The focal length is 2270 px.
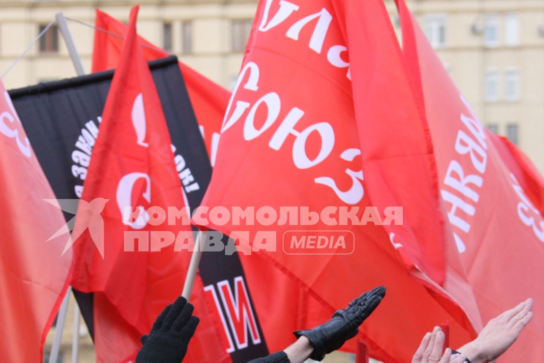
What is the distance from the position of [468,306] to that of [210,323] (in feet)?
8.47

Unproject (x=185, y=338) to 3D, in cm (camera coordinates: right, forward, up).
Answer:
(-28, 734, -51)

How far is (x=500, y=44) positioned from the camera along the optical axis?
7706cm

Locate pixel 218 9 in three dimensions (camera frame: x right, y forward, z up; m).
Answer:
(-1.80, 76.24, 5.78)

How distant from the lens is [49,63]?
7583 centimetres

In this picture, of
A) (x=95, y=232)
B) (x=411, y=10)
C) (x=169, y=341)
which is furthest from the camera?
(x=411, y=10)

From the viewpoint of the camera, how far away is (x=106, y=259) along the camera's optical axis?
13.0m

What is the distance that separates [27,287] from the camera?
1238 cm

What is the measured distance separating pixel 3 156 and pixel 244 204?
214 centimetres

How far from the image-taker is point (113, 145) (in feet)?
44.5

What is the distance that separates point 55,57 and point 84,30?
135 cm

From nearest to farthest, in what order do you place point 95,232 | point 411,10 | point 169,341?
point 169,341 → point 95,232 → point 411,10

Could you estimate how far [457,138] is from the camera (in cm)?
1394

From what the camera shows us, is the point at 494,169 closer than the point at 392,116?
No

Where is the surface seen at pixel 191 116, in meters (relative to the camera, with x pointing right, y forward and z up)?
(-0.57, 16.10, 0.46)

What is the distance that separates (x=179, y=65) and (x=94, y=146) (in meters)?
3.25

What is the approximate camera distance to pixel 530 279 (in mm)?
13254

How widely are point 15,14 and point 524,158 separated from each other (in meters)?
57.6

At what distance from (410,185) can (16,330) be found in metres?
2.39

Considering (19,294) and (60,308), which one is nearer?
(19,294)

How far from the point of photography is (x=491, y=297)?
12.7 m

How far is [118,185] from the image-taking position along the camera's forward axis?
530 inches
